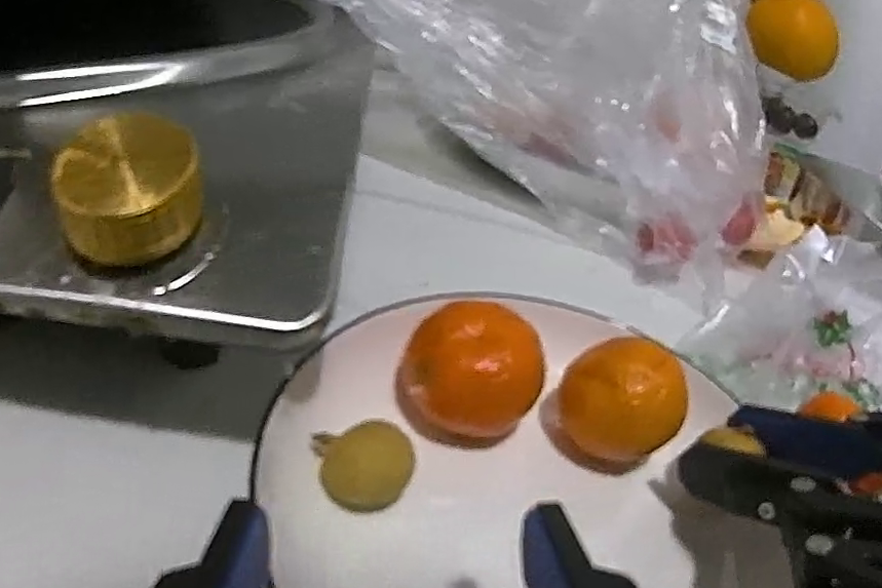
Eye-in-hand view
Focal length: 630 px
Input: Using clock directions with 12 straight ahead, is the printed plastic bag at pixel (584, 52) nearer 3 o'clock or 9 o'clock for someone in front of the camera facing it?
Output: 9 o'clock.
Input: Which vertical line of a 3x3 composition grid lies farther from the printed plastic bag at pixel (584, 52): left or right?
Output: Left.
